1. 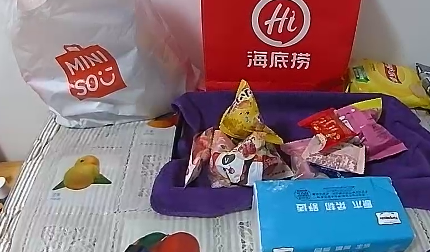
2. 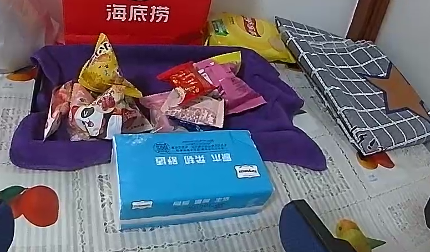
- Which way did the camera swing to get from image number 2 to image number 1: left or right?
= left
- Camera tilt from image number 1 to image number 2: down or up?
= down
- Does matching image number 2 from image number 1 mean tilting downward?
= yes
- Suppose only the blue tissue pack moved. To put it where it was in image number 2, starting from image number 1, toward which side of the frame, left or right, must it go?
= left
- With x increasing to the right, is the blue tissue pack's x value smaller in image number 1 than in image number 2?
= no
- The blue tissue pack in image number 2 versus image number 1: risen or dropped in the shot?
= risen
